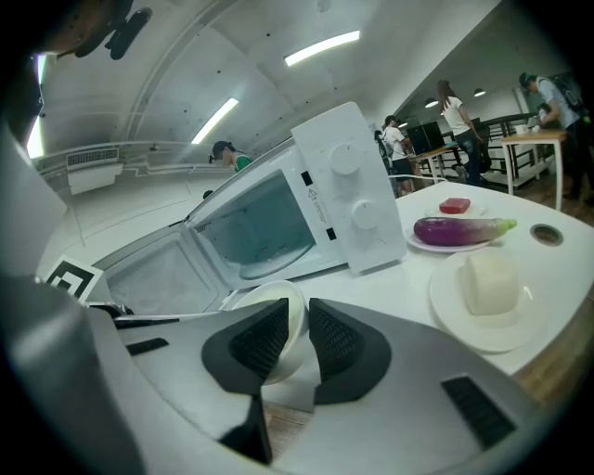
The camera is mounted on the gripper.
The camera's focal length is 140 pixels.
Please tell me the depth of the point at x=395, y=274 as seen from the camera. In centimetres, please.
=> 18.9cm
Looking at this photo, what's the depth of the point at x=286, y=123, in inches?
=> 164.9in
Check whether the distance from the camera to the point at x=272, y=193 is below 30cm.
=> no
